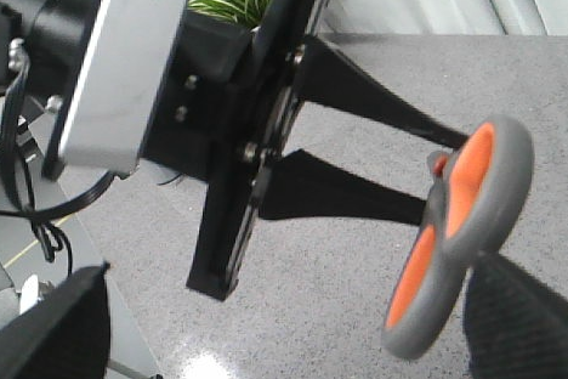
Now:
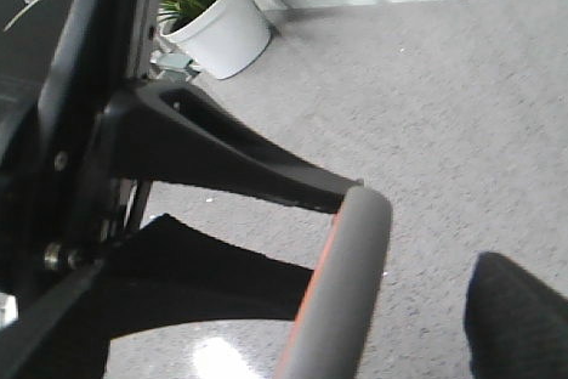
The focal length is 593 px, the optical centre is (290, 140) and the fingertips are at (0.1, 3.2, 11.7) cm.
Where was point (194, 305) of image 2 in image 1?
[339, 203]
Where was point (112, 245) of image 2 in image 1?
[275, 160]
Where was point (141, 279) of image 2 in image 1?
[303, 179]
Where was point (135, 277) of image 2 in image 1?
[298, 177]
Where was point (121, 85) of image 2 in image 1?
[301, 38]
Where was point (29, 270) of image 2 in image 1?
[227, 162]
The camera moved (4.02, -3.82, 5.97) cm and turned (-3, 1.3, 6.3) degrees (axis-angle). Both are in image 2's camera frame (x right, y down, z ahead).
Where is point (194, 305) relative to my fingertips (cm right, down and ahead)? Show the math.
Same point in image 1: (339, 203)
Lens distortion: small
With the camera's turn undone = (339, 203) rotated by (3, -1.3, -6.3) degrees = (330, 167)
Shift in y = 167 − 305 = -138 px
Pixels from centre = 167 − 140 = 27 px
Depth = (focal length × move down − pixels from centre × move ahead) / shift = (593 × (-3.82) − 27 × 5.97) / (-138) = (-2265.26 − 161.19) / (-138) = -2426.45 / (-138) = 17.6 cm
Right of the camera = (x − centre x) × depth / focal length = (194 − 290) × 17.6 / 593 = -2.8 cm
Down from the camera = (y − centre y) × depth / focal length = (305 − 140) × 17.6 / 593 = 4.9 cm
From the fingertips = (right, down, depth) − fingertips = (-2.8, 4.9, 17.6) − (0.1, 3.2, 11.7) = (-2.9, 1.7, 5.9) cm
Between the fingers? no
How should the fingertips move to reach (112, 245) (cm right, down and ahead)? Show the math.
Same point in image 1: (275, 160)
Lens distortion: small
With the camera's turn undone = (275, 160) rotated by (3, -1.3, -6.3) degrees = (262, 131)
Shift in x = 262 − 112 = 150 px
Pixels from centre = 262 − 290 = -28 px
Depth = (focal length × move right − pixels from centre × move ahead) / shift = (593 × 4.02 − (-28) × 5.97) / 150 = (2383.86 − (-167.16)) / 150 = 2551.02 / 150 = 17.0 cm
Right of the camera = (x − centre x) × depth / focal length = (112 − 290) × 17.0 / 593 = -5.1 cm
Down from the camera = (y − centre y) × depth / focal length = (245 − 140) × 17.0 / 593 = 3.0 cm
From the fingertips = (right, down, depth) − fingertips = (-5.1, 3.0, 17.0) − (0.1, 3.2, 11.7) = (-5.2, -0.2, 5.3) cm
Between the fingers? no
